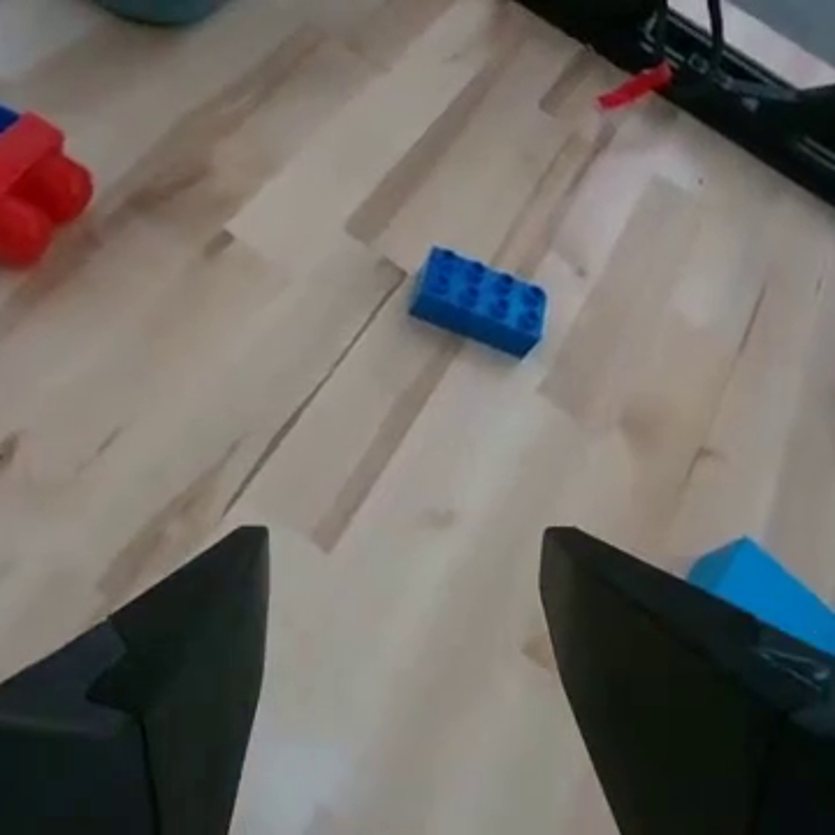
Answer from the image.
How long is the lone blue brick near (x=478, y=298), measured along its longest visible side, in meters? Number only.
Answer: 0.067
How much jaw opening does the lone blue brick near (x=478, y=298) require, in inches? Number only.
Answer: 1.4
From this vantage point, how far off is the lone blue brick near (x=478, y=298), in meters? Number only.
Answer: 0.366
